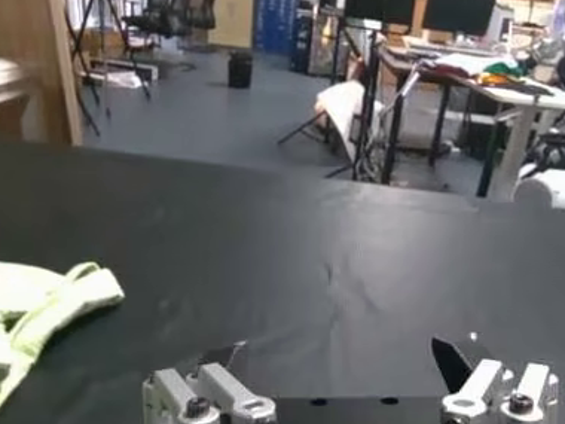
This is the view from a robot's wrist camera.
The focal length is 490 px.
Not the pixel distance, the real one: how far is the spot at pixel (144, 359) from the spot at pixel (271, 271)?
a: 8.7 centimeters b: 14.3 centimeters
b
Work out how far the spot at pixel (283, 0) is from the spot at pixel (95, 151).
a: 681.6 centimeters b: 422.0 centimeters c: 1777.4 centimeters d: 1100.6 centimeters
a
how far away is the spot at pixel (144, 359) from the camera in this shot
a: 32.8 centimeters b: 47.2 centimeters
a
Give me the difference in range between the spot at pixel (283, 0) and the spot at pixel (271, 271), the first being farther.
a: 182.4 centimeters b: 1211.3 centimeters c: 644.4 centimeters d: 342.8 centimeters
c
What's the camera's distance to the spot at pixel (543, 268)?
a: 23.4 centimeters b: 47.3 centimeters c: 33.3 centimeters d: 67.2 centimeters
b
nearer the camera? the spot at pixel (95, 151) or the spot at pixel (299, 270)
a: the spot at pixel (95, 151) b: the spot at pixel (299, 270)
b
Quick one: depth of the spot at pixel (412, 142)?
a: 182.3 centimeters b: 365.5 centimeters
b
